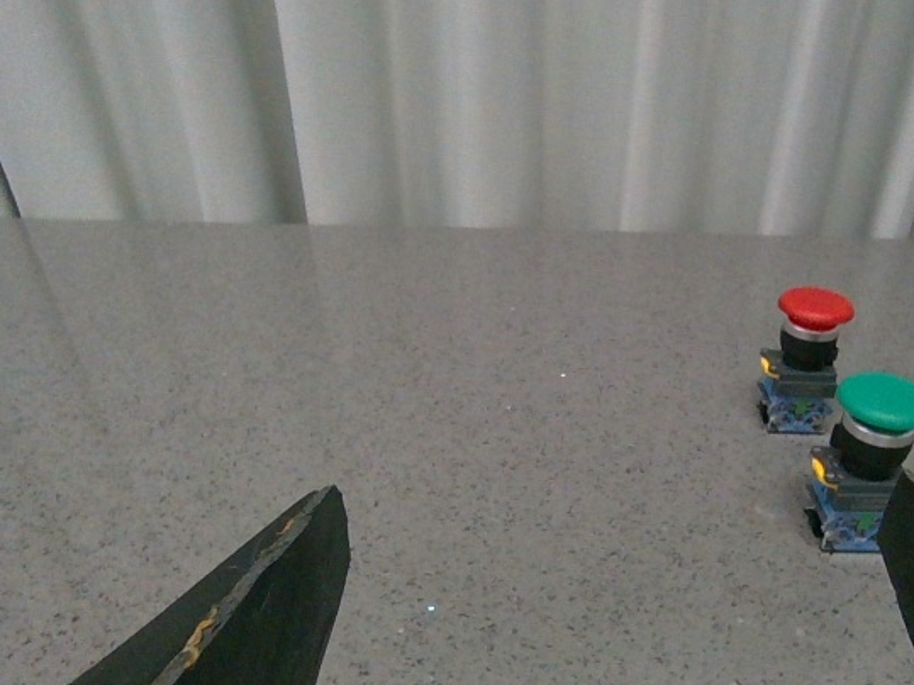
With respect to the fingers, the green-capped button located at (887, 402) is located on the right.
Relative to the jaws, the side-to-side position of the red-capped button located at (816, 309) is 5 in right.
The estimated depth of the red-capped button located at (816, 309) from the camera is 14 in.
